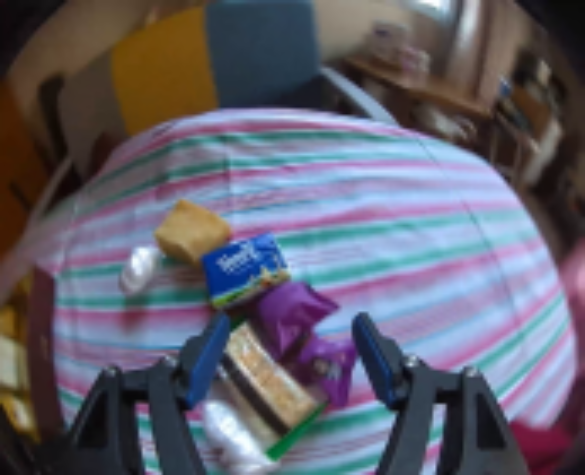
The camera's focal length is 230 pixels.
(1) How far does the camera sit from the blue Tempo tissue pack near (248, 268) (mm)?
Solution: 193
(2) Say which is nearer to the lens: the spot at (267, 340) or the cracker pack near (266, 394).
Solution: cracker pack near (266, 394)
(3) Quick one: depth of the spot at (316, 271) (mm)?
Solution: 218
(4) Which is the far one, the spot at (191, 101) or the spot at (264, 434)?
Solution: spot at (191, 101)
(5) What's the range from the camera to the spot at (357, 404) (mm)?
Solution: 153
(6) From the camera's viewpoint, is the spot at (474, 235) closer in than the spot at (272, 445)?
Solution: Nope
